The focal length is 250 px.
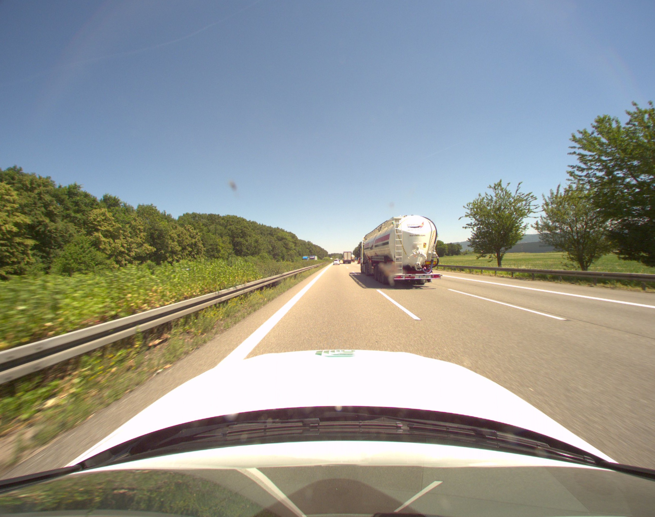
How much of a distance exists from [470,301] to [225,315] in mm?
7919

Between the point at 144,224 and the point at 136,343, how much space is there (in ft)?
189

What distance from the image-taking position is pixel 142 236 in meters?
48.2

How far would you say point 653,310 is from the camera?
6636 mm

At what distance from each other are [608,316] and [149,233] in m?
72.1

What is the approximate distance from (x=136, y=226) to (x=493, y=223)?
5887 cm

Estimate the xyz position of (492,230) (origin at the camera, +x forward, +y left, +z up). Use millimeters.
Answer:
(29851, -19539, 3141)

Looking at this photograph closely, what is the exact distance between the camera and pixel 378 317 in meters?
6.35

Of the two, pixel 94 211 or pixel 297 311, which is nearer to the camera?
pixel 297 311

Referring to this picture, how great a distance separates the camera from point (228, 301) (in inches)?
287

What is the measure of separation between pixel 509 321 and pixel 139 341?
760 centimetres

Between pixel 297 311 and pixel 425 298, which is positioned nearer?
pixel 297 311

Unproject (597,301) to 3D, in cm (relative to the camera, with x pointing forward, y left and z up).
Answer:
(814, -881, -147)

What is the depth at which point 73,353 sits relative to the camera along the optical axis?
2.87m

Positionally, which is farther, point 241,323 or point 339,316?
point 339,316

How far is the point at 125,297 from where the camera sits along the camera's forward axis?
4043 mm

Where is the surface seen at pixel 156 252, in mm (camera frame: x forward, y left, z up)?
(59318, 42515, 998)

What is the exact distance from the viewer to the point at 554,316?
6213 mm

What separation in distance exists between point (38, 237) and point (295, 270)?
42.7m

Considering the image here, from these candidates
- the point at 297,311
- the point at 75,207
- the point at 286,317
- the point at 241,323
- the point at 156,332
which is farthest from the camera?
the point at 75,207

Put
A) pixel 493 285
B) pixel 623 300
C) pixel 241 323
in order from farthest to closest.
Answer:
pixel 493 285 > pixel 623 300 > pixel 241 323

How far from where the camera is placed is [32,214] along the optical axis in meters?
31.0

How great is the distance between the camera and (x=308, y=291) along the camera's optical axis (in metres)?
11.8
